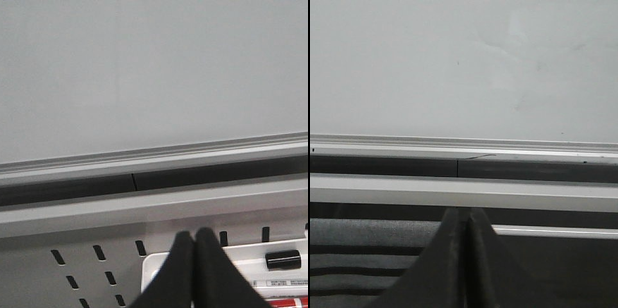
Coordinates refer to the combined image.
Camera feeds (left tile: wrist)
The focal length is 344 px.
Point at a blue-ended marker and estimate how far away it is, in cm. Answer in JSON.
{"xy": [299, 285], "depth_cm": 30.3}
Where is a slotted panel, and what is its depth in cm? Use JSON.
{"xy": [39, 275], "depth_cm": 35.7}
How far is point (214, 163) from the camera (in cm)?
28.2
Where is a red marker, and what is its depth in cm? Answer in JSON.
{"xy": [299, 305], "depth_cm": 28.8}
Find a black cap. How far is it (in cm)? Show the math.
Position in the image: (282, 261)
Opposite edges: (266, 261), (300, 259)
Span in the image = √((300 − 266)² + (261 − 259)²) = 34 px
Actual span ≈ 3.2 cm
Depth = focal length × actual span ÷ span in the image = 344 × 3.2 ÷ 34 = 32.4 cm
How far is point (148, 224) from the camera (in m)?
0.329
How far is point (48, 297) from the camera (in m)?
0.378
